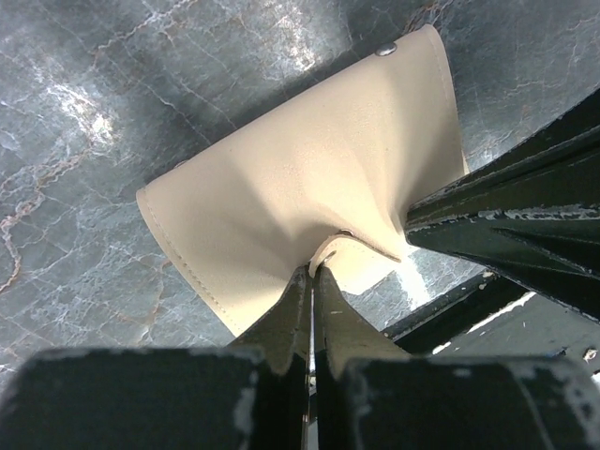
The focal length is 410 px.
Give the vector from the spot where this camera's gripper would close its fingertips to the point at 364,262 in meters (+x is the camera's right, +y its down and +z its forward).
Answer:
(0.020, -0.004, 0.006)

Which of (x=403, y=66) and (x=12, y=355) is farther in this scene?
(x=12, y=355)

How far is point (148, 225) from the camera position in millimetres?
132

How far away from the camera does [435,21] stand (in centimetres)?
13.2

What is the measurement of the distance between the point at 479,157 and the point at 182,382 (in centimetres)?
15.9

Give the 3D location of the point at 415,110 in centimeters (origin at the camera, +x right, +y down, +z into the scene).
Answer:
(3.8, -3.8, 13.2)

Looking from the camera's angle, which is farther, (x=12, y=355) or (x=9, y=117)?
(x=12, y=355)

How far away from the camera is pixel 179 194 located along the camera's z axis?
12.9cm

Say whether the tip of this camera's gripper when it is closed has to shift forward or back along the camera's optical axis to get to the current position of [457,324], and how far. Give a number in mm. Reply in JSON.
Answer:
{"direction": "forward", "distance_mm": 66}

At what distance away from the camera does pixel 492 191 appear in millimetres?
111

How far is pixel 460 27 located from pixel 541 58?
0.039 metres

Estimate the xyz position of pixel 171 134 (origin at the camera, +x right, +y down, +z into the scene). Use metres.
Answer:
(-0.040, -0.028, 0.129)

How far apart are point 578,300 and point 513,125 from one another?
7.5 cm

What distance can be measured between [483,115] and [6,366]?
0.203 m

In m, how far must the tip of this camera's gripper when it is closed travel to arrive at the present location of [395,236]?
0.034

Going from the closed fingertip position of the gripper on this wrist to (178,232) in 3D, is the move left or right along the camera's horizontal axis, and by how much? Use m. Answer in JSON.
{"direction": "left", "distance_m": 0.044}

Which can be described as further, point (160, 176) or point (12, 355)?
point (12, 355)

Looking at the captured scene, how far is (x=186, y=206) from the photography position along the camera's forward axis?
129 mm

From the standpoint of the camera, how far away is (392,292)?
0.186 metres

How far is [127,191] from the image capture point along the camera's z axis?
0.134 metres

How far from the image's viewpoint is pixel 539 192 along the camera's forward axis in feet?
0.312

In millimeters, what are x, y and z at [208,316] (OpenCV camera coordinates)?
(-37, 37, 166)

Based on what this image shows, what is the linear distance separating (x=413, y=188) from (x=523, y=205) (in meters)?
0.049

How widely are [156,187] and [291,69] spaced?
0.184 ft

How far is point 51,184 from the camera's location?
0.417 ft
